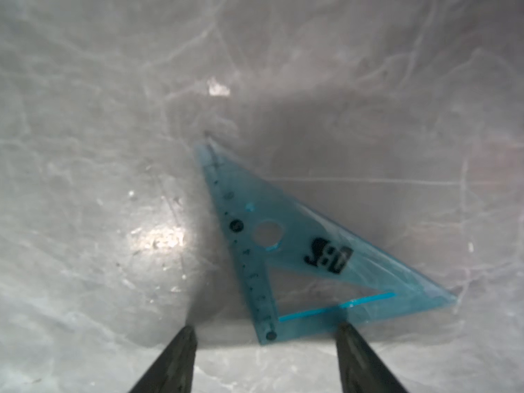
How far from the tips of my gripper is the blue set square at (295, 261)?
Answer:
roughly 0.039m
